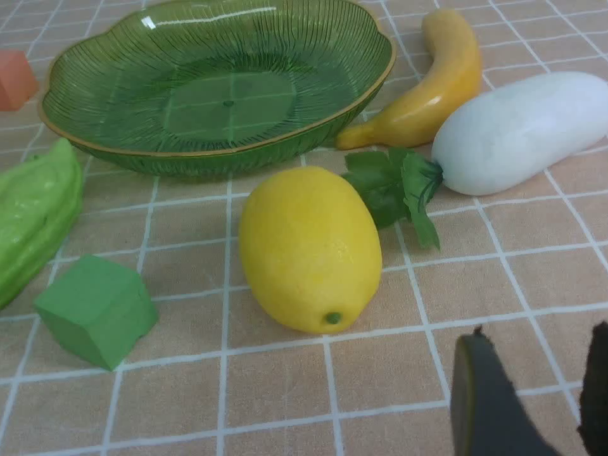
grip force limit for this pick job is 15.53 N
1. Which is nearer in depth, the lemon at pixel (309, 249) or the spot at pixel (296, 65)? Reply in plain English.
the lemon at pixel (309, 249)
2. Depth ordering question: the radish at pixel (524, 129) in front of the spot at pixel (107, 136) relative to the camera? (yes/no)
Yes
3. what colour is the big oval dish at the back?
green with a gold-ish rim
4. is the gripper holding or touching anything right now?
no, nothing
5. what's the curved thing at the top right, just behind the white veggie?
it's a banana.
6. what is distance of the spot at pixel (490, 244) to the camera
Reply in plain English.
That's 12.0 in.
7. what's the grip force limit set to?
15.53 N
